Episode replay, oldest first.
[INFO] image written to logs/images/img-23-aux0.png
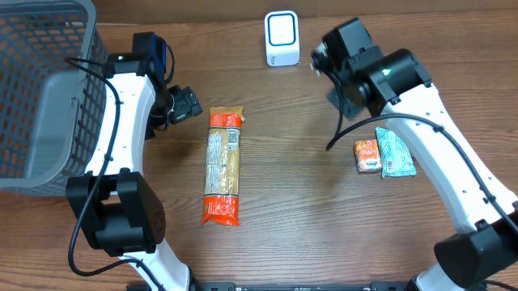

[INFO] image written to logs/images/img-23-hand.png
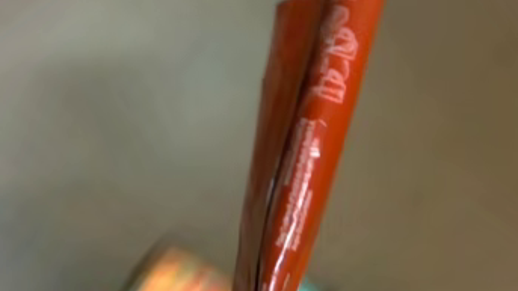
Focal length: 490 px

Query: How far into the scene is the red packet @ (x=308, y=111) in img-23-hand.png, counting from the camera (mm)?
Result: 90 mm
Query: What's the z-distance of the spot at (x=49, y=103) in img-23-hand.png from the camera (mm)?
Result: 291 mm
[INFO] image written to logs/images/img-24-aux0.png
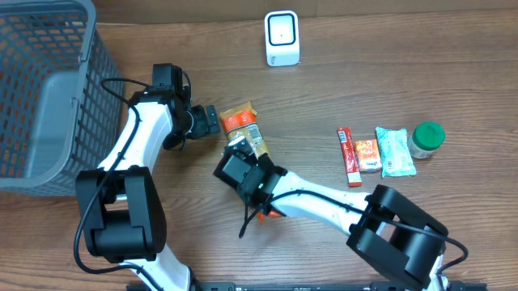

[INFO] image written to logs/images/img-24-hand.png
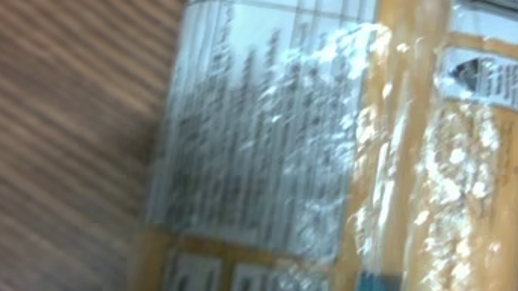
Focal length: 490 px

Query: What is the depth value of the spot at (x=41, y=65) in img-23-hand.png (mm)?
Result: 289 mm
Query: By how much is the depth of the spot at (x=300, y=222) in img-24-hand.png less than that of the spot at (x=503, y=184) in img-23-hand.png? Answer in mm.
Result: 336 mm
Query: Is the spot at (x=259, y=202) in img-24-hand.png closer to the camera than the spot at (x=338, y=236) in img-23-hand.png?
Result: yes
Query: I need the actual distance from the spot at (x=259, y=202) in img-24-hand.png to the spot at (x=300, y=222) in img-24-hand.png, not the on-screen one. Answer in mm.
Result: 8 mm
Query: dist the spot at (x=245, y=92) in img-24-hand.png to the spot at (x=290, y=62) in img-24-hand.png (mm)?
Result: 11 mm
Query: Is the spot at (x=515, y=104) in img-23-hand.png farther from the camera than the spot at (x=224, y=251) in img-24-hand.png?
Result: yes
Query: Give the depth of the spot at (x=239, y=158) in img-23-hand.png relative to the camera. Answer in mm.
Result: 335 mm
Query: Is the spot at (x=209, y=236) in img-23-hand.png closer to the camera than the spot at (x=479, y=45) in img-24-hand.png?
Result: no
